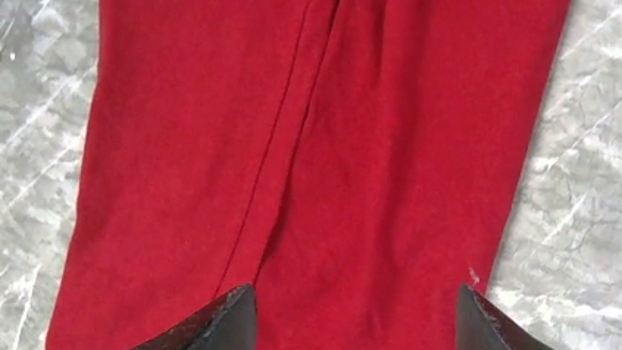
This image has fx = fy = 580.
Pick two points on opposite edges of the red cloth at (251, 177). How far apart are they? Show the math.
Physical size: about 22.9 cm
Opposite edges: (89, 132), (498, 246)
Apparent size = sqrt((498 - 89)^2 + (246 - 132)^2) = 425 px
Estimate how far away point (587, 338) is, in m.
0.274
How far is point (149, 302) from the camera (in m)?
0.324
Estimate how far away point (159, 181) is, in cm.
31.2
